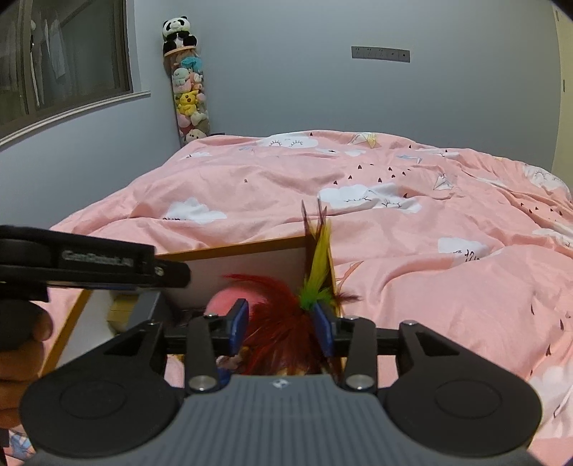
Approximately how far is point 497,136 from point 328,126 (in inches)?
54.31

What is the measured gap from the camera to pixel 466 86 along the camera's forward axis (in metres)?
1.362

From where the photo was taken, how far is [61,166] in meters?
1.066

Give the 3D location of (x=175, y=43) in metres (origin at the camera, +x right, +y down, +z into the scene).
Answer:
(-0.835, -1.559, 1.561)

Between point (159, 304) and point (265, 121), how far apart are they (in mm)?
1966

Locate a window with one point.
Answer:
[64, 65]

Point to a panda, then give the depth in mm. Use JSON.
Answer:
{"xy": [178, 37], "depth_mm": 1545}

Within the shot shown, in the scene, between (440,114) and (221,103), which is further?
(221,103)

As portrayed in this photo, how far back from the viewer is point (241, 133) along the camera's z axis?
206.1 cm

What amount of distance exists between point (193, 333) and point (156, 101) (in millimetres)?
2191

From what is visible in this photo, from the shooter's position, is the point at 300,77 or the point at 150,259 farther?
the point at 300,77

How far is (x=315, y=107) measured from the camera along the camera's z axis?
71.31 inches

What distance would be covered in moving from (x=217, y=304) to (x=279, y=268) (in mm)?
73

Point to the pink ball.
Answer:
(233, 298)

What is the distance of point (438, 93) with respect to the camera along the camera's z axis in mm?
1473

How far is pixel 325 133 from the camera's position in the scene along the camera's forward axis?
41.59 inches

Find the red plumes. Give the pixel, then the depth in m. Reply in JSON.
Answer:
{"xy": [283, 323], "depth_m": 0.217}

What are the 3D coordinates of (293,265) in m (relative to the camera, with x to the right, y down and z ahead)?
(0.012, 0.023, 0.263)

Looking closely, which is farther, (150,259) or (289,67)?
(289,67)

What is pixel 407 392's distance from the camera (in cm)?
4.9

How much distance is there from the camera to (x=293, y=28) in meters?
1.511
